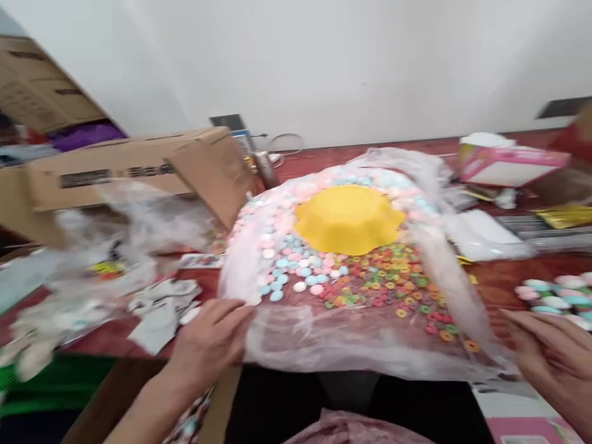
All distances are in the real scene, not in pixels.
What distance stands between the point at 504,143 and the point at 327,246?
0.683 meters

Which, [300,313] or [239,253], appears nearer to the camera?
[300,313]

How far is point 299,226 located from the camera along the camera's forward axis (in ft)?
1.427

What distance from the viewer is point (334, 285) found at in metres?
0.399

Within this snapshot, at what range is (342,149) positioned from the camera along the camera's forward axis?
1.152m

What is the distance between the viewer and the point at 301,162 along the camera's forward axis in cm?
100.8

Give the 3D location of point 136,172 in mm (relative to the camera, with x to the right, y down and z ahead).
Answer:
(-346, -142, 468)

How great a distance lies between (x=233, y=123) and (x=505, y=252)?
131.8 centimetres

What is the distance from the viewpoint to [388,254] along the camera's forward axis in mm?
384

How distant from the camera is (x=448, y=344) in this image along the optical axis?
28.1 centimetres

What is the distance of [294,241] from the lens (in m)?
0.461

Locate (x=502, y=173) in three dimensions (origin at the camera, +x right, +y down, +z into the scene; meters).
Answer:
(0.758, -0.237, 0.632)

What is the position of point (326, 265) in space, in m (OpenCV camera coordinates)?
(0.068, 0.125, 0.418)

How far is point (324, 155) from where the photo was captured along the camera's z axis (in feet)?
3.489

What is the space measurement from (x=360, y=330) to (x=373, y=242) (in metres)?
0.207

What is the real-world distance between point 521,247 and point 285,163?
0.954 meters

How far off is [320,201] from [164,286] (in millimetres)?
400

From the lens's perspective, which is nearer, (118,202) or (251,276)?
(251,276)

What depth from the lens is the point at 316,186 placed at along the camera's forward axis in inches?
20.75

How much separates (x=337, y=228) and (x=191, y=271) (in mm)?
402
